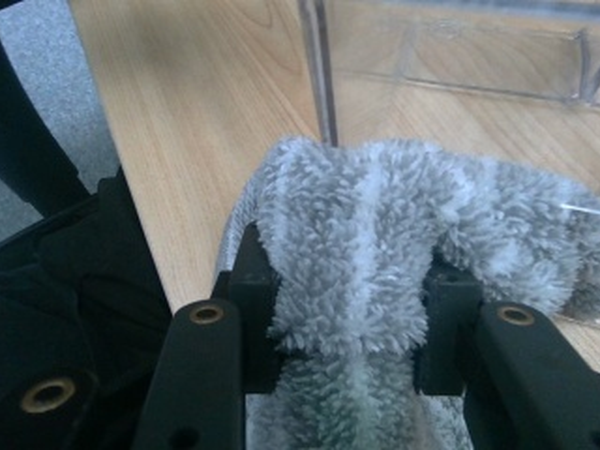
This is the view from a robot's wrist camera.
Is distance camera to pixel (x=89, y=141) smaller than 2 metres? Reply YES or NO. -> YES.
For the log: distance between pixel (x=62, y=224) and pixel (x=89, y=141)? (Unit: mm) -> Roughly 793 millimetres in a straight line.
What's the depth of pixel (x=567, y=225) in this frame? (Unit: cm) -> It's about 9.2 centimetres away.
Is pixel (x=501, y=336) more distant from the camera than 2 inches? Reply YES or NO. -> YES.
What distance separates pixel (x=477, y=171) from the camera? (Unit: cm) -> It's roughly 8.9 centimetres from the lens.
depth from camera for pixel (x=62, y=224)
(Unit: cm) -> Looks like 32.0 centimetres.
